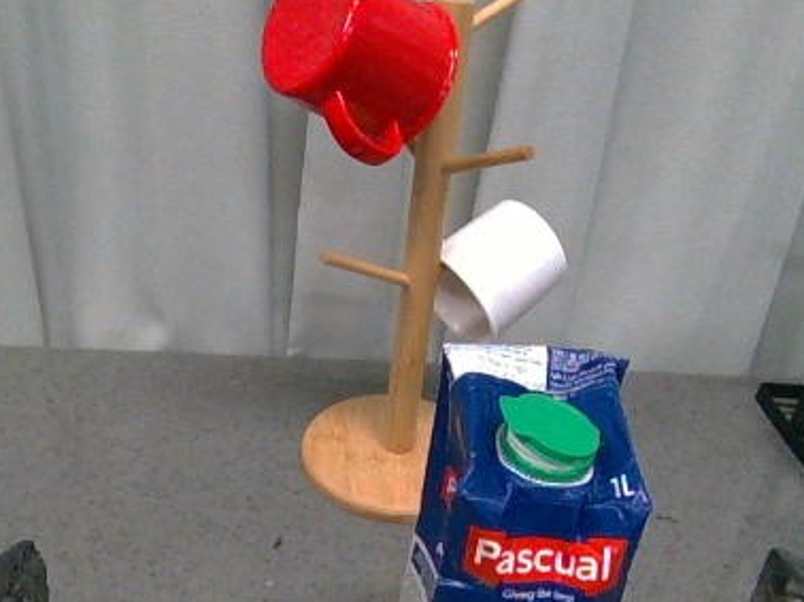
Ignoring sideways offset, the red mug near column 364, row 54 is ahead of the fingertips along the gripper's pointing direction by 33.2 centimetres.
